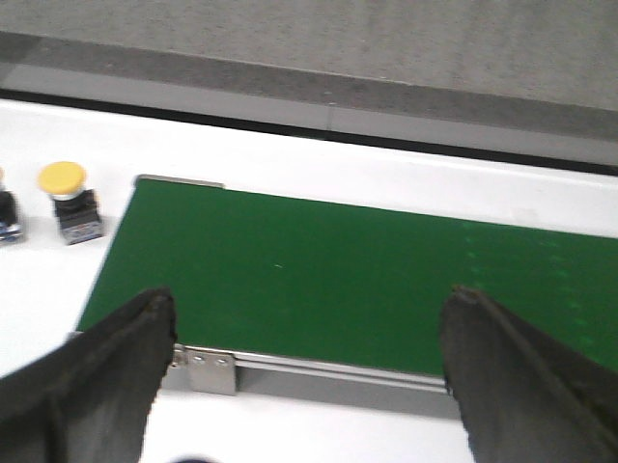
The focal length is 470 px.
For this image, determine the depth of the spot at pixel 553,442. Use millimetres. Just the number.
72
which is deeper the spot at pixel 287,241 or the spot at pixel 166,128
spot at pixel 166,128
Along the viewing direction, how far away is the spot at pixel 70,346 (millimetres)? Just the number.
81
What distance is the spot at pixel 486,422 from the camera at (millimetres)? Just the number.
94
Is the spot at pixel 126,435 nearer to the camera than the spot at pixel 224,207, or the other way round?
spot at pixel 126,435
How far does the spot at pixel 166,128 sit from the spot at pixel 126,435 (millimetres)? Just the number.
522
How far off is the spot at pixel 553,442 from the spot at pixel 70,346 (millimetres)? Just the number.
79
Let me check the distance from the spot at pixel 224,207 to the spot at pixel 287,241. Use millimetres. Just the number.
64
